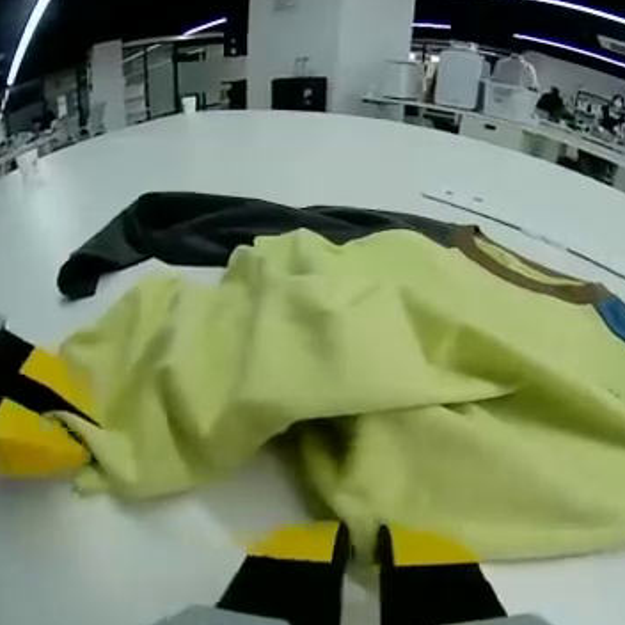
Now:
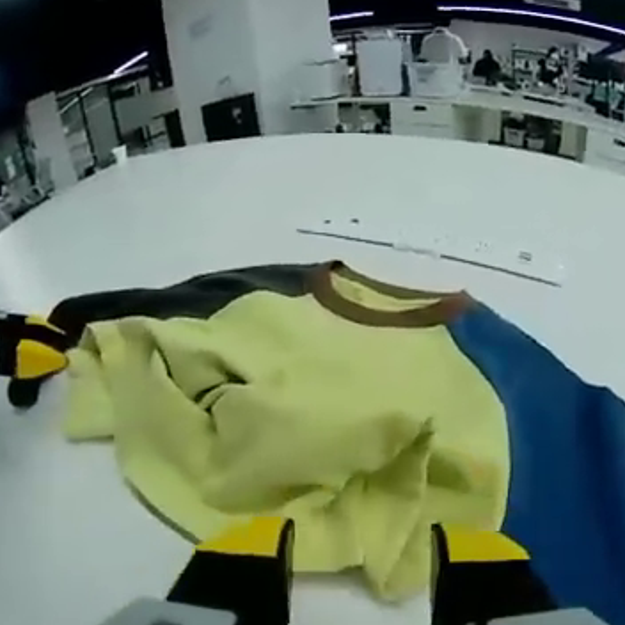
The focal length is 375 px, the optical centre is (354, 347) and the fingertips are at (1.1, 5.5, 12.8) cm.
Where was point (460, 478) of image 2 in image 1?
out of view
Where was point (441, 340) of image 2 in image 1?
[593, 317]
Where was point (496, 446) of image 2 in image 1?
out of view
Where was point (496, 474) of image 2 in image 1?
out of view
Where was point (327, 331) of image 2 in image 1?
[487, 284]
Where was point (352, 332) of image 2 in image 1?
[511, 291]
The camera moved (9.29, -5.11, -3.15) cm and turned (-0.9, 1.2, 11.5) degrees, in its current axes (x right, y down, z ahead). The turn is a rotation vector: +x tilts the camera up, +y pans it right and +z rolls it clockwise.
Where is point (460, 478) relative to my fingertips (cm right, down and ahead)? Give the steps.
In image 1: out of view, so can't triangulate
Estimated depth ≈ 17.0 cm
Right of the camera ≈ 5.2 cm
Down from the camera ≈ 6.4 cm
From the fingertips = (right, down, depth) − fingertips = (5.2, 6.4, 17.0) − (1.1, 5.5, 12.8) = (4.1, 0.9, 4.2) cm
If I closed now, would that point be between the fingertips? no
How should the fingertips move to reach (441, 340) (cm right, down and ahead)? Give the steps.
In image 1: (593, 317)
Lens distortion: too large to triangulate
Estimated depth ≈ 25.3 cm
Right of the camera = (x − centre x) × depth ÷ focal length = (441 − 354) × 25.3 ÷ 375 = 5.9 cm
Down from the camera = (y − centre y) × depth ÷ focal length = (340 − 347) × 25.3 ÷ 375 = -0.5 cm
From the fingertips = (right, down, depth) − fingertips = (5.9, -0.5, 25.3) − (1.1, 5.5, 12.8) = (4.8, -6.0, 12.5) cm
If I closed now, would that point be between the fingertips? no
